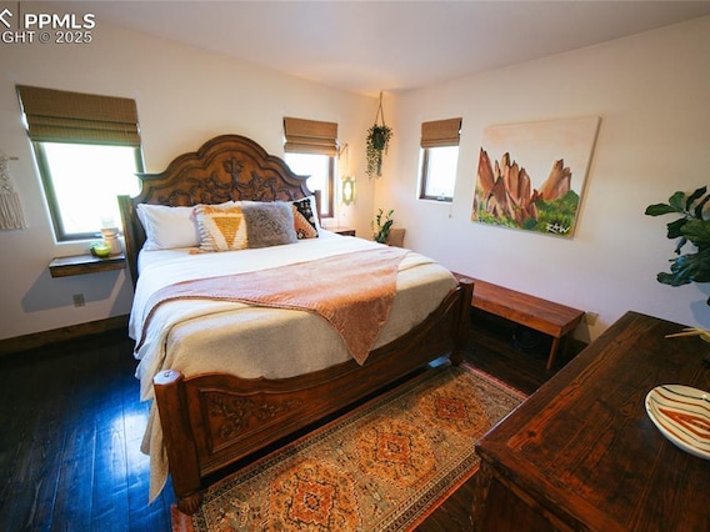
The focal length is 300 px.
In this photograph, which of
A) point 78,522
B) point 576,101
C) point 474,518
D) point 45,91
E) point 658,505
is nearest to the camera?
point 658,505

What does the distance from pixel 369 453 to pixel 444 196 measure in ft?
9.69

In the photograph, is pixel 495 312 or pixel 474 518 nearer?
pixel 474 518

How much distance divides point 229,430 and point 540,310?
2.48m

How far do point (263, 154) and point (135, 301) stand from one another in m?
1.97

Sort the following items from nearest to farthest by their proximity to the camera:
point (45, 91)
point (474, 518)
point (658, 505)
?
point (658, 505) → point (474, 518) → point (45, 91)

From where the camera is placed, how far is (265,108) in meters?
3.13

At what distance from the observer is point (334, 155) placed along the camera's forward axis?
151 inches

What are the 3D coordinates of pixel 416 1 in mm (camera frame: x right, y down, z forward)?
(374, -1642, 1910)

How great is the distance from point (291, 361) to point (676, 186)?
275cm

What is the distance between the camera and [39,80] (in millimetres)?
2037

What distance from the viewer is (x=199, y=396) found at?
46.0 inches

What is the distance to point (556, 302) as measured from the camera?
281 cm

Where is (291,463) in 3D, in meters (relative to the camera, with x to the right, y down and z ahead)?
(-0.32, 0.99, 1.51)

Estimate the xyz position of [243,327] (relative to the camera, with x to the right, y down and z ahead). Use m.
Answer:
(-0.50, 0.27, 1.31)

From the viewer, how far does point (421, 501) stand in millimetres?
1392

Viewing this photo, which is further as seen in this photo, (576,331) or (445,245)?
(445,245)

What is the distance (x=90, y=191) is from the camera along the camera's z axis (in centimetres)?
245

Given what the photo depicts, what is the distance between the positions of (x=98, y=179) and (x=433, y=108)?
135 inches

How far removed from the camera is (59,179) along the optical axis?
7.56ft

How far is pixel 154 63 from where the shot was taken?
2.44 meters

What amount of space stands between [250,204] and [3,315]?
2068 millimetres

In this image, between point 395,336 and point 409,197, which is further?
point 409,197
